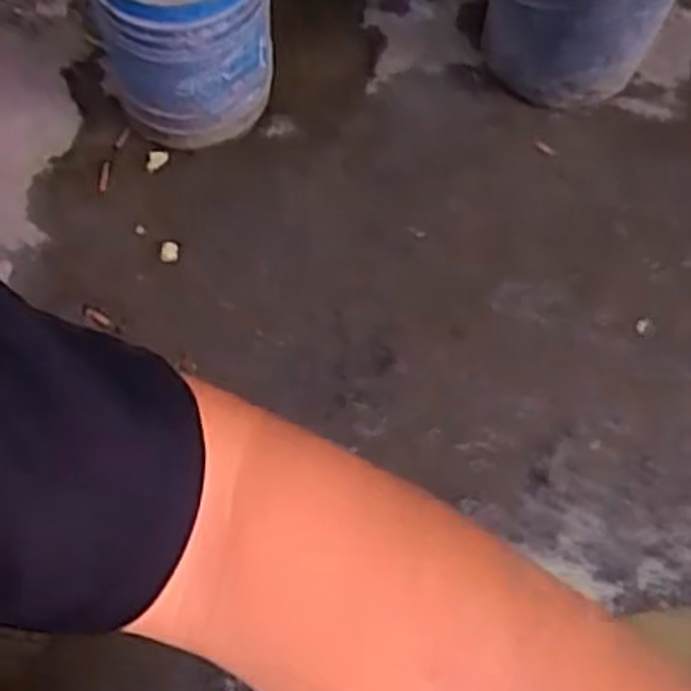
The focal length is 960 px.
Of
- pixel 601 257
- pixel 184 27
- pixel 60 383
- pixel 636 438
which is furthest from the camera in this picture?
pixel 601 257

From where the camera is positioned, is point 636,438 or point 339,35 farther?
point 339,35

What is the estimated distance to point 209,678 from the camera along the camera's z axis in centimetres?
132.0

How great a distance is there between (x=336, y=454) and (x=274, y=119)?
4.609 ft

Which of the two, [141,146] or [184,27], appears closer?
[184,27]

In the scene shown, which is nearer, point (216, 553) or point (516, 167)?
point (216, 553)

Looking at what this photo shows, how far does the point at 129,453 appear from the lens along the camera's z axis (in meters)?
0.293

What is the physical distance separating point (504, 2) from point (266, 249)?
575 mm

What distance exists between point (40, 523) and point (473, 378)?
1181 mm

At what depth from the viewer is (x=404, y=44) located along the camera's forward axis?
174.9cm

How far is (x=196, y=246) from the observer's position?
1.552 metres

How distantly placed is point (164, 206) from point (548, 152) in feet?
2.229

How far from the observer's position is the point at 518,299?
156.1 centimetres

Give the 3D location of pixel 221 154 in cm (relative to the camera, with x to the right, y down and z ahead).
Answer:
(-21.6, -33.2, 164.3)

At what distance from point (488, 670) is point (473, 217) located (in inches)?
54.01

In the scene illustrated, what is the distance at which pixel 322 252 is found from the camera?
156.2cm

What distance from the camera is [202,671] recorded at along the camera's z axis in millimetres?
1313

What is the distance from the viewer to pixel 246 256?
1.532 metres

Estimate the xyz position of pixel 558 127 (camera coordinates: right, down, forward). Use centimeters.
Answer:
(38.1, -39.1, 173.2)

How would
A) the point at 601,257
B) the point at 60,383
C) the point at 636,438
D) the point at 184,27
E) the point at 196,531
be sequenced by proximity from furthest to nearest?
the point at 601,257, the point at 636,438, the point at 184,27, the point at 196,531, the point at 60,383

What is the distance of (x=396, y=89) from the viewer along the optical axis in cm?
171.9

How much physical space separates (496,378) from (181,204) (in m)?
0.587

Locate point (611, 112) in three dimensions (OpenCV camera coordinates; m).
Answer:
(0.482, -0.423, 1.756)
